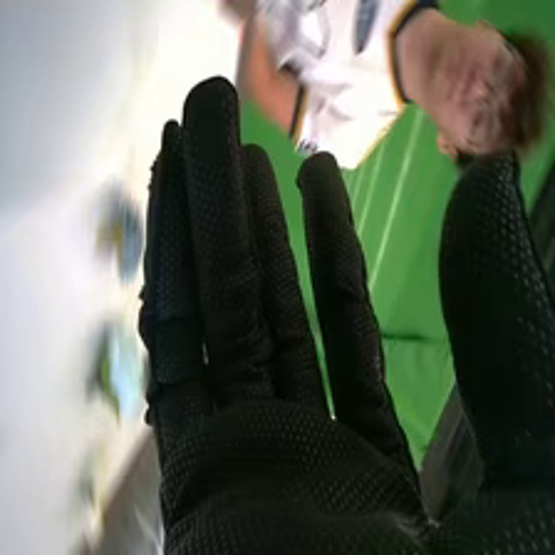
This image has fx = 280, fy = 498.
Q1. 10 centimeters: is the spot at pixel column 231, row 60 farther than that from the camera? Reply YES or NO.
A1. YES

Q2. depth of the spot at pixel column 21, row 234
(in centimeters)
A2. 14 centimeters

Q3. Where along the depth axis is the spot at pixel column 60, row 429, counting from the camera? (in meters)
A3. 0.20 meters

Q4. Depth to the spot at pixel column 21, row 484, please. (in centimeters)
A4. 17 centimeters

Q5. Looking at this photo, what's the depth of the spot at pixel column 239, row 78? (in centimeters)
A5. 40 centimeters

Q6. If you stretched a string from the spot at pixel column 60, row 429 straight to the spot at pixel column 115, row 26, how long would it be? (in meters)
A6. 0.16 meters

